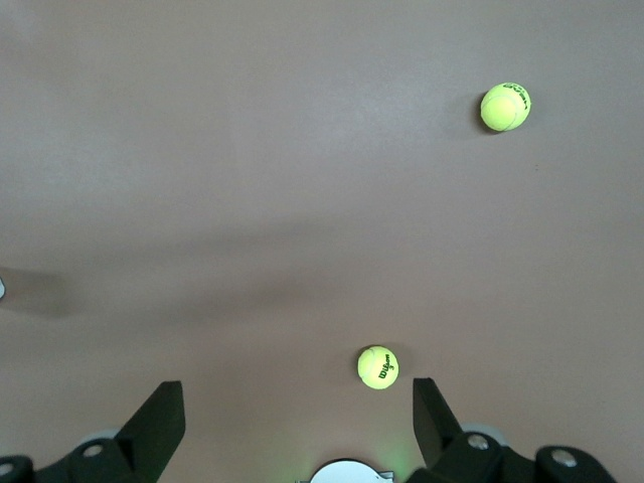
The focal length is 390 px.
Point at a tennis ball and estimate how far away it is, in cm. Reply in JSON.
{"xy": [506, 103], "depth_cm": 54.6}
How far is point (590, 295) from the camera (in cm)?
66.3
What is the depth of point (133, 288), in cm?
66.7
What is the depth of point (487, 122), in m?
0.577
